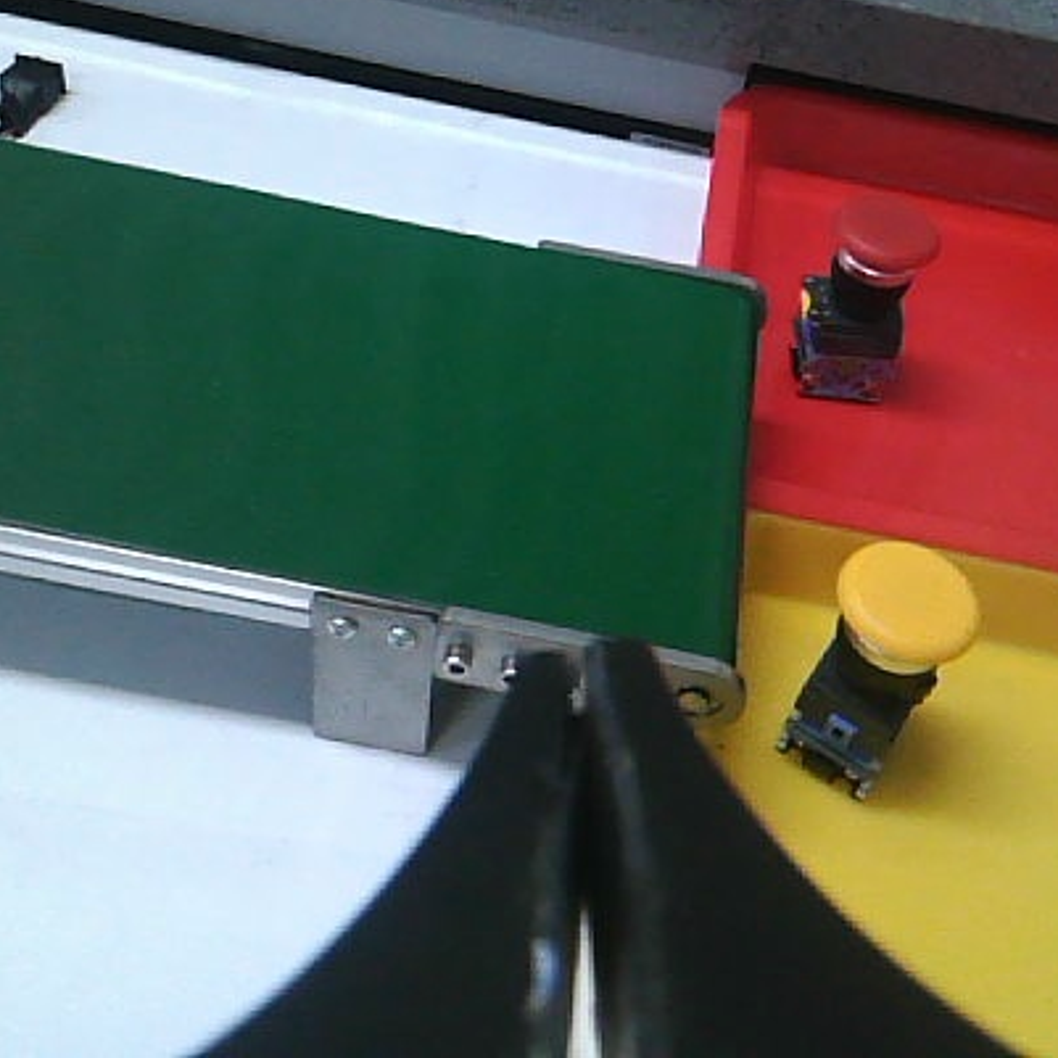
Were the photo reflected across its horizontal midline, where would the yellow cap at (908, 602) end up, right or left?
Right
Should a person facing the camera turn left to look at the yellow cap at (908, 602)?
Yes
